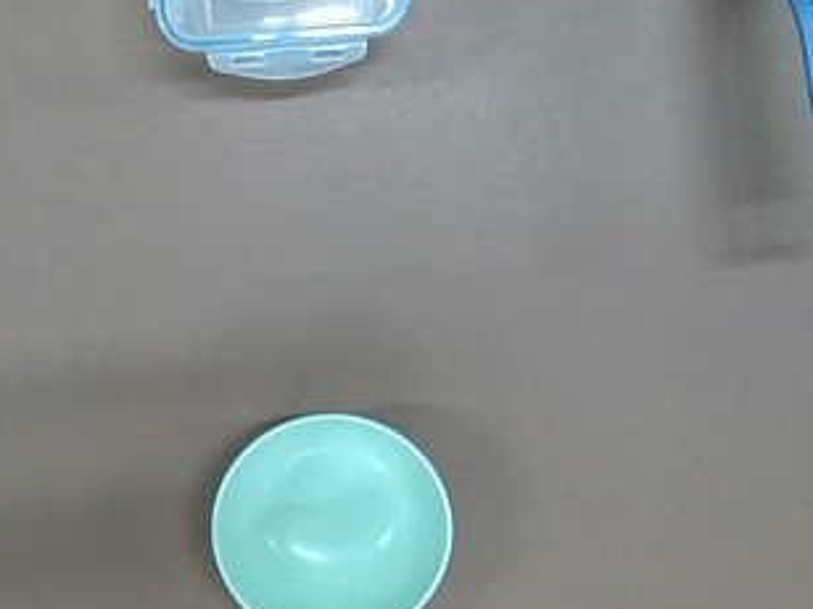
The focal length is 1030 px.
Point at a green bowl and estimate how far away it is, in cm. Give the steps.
Location: (331, 528)
Opposite edges: (212, 531), (452, 531)
Apparent size = 452 - 212 = 240 px
Actual size ~ 13.9 cm
Distance = focal length * actual size / apparent size = 1030 * 13.9 / 240 = 59.7 cm
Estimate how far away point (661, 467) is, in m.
0.61
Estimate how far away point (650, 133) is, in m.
0.59
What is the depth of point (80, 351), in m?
0.61
